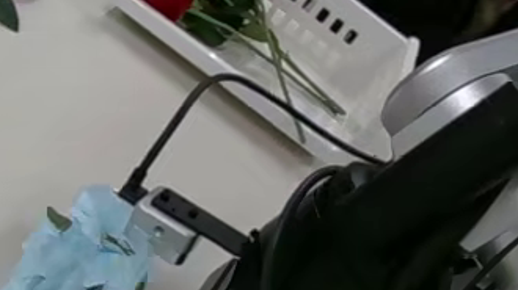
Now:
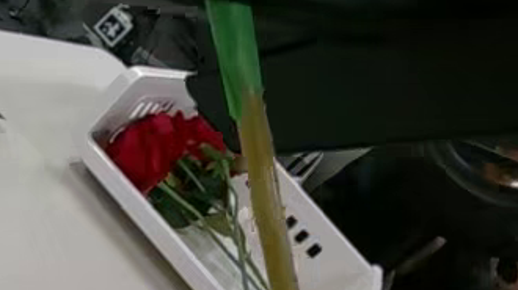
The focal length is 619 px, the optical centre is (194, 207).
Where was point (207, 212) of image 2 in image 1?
[242, 24]
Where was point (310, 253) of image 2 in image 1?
[346, 40]
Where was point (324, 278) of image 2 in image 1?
[363, 61]
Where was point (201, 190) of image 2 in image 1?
[230, 5]
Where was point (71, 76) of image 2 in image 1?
out of view
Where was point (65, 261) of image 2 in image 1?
[121, 97]
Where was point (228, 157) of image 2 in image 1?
out of view
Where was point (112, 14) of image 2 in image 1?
out of view
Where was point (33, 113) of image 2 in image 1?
out of view
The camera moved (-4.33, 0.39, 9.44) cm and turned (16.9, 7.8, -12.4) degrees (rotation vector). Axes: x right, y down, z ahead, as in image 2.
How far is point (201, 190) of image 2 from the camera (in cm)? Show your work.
In image 1: (230, 5)
Lens distortion: small
Without the rotation = (230, 5) rotated by (-16.9, -7.8, 12.4) degrees = (167, 196)
Parallax in x = 167 - 201 = -34 px
Pixels from centre = 167 - 194 = -27 px
Depth = (focal length · move right - pixels from centre · move ahead) / parallax = (619 · (-4.33) - (-27) · 9.44) / (-34) = (-2680.27 - (-254.88)) / (-34) = -2425.39 / (-34) = 71.3 cm
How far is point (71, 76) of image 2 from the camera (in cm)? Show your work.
In image 1: out of view, so can't triangulate
Estimated depth ≈ 82.7 cm
